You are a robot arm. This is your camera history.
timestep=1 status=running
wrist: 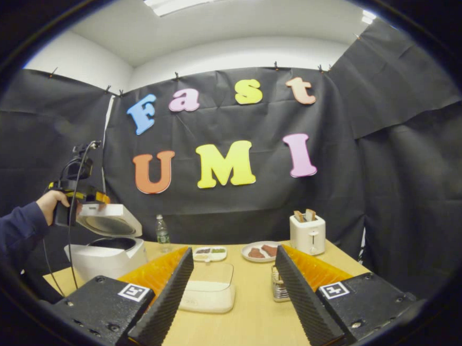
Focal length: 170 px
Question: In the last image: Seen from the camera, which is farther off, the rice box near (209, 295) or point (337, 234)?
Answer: Point (337, 234) is more distant.

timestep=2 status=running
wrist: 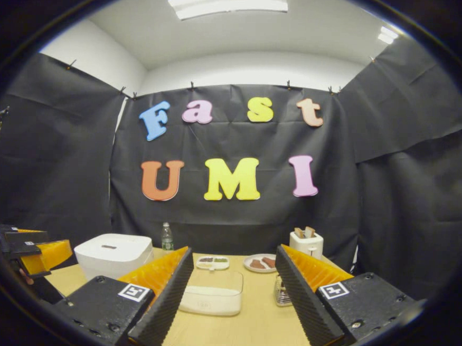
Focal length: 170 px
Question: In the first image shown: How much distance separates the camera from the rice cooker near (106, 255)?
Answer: Around 29.8 cm.

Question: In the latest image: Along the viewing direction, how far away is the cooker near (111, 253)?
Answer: 36.0 cm.

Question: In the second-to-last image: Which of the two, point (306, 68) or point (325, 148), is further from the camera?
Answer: point (306, 68)

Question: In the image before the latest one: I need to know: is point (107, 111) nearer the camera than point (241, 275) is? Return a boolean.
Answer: False

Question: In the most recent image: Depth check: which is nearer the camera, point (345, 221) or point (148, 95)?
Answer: I'd say point (345, 221).

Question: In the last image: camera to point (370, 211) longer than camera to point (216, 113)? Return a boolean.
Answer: False

